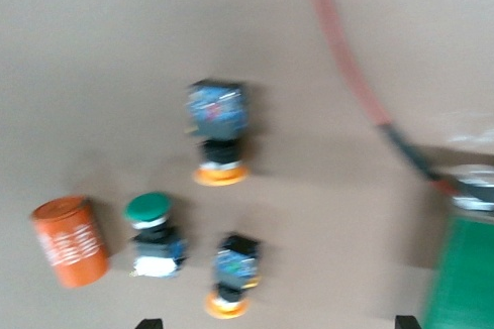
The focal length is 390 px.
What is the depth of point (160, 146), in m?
0.343
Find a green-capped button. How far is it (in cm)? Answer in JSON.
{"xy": [146, 208], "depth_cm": 34.6}
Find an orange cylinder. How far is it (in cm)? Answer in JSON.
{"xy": [64, 221], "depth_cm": 35.5}
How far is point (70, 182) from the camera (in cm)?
38.0
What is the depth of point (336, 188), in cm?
32.9
